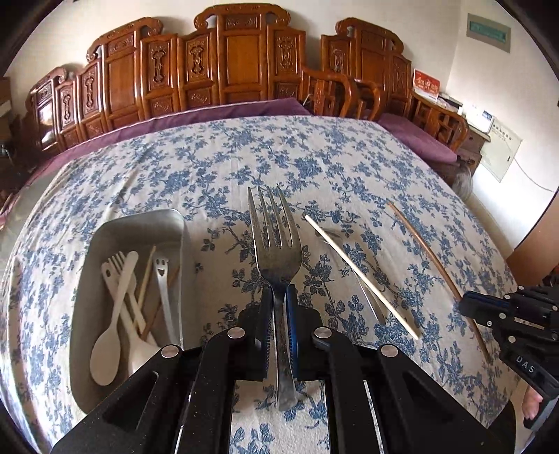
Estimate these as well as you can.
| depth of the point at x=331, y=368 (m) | 0.06 |
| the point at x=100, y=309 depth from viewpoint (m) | 0.16 |
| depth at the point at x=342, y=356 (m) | 0.06 |
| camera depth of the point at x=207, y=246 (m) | 0.25 |
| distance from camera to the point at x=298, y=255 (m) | 0.12 |
